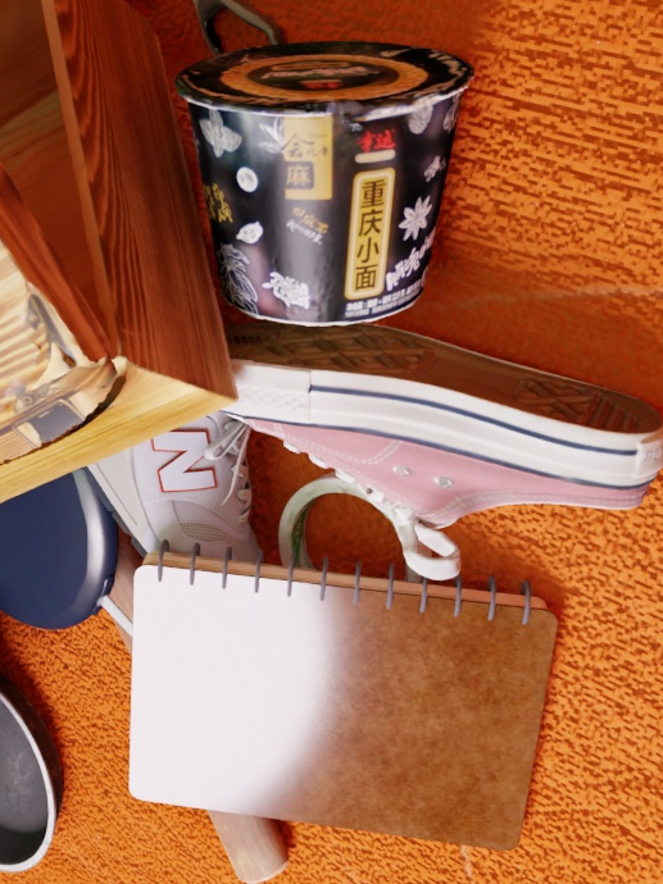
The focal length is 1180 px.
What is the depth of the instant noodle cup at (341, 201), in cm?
57.3
